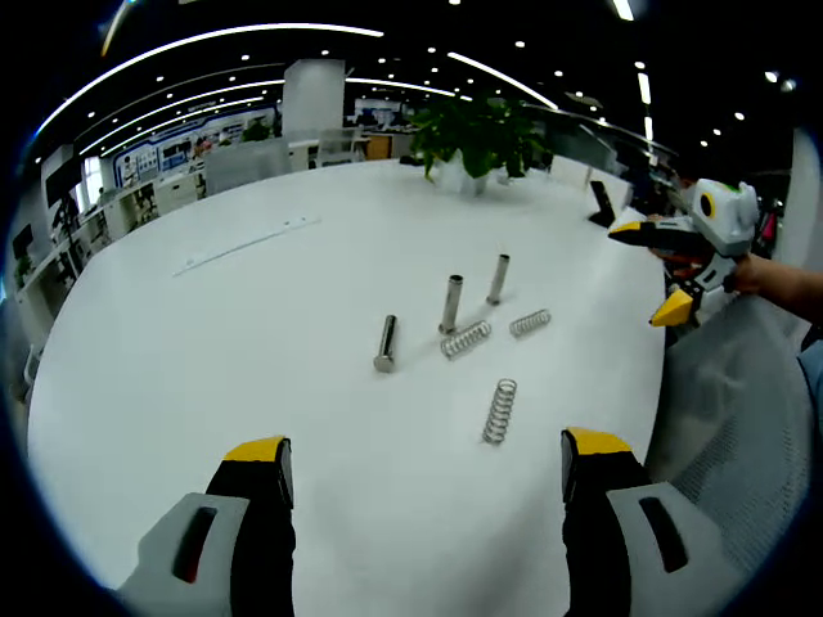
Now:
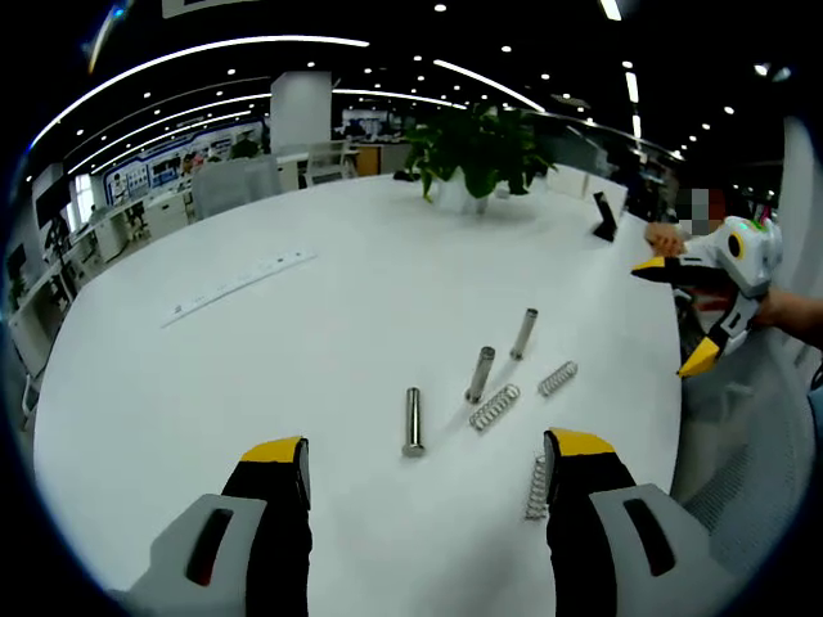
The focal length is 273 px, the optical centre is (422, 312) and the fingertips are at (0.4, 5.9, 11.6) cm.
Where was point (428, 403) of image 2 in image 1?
[404, 330]
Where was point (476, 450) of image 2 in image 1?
[444, 373]
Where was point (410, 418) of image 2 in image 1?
[385, 336]
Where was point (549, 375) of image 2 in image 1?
[521, 318]
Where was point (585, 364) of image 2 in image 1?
[561, 317]
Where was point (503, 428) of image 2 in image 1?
[472, 358]
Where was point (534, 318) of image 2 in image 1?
[507, 262]
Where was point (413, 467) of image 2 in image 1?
[382, 380]
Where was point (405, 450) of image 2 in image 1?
[376, 362]
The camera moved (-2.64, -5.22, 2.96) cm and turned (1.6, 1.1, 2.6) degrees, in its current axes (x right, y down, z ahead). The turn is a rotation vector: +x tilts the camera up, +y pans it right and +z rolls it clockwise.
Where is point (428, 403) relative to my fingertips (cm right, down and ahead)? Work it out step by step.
Same point in image 1: (404, 330)
Lens distortion: small
Corrected for the turn = (404, 330) rotated by (-1.6, -1.1, -2.6) degrees = (400, 339)
Shift in y = 339 - 403 = -64 px
Pixels from centre = 339 - 312 = 27 px
Depth = (focal length * move down - pixels from centre * move ahead) / shift = (273 * (-5.22) - 27 * 2.96) / (-64) = (-1425.06 - 79.92) / (-64) = -1504.98 / (-64) = 23.5 cm
Right of the camera ≈ 0.5 cm
Down from the camera ≈ 8.2 cm
From the fingertips = (right, down, depth) - fingertips = (0.5, 8.2, 23.5) - (0.4, 5.9, 11.6) = (0.1, 2.3, 11.9) cm
Would closing now pinch that exact spot? no
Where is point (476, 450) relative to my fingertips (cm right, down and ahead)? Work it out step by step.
Same point in image 1: (444, 373)
Lens distortion: too large to triangulate
Depth by eye ≈ 19.2 cm
Right of the camera ≈ 4.2 cm
Down from the camera ≈ 10.9 cm
From the fingertips = (right, down, depth) - fingertips = (4.2, 10.9, 19.2) - (0.4, 5.9, 11.6) = (3.8, 5.0, 7.6) cm
Would closing now pinch that exact spot? no
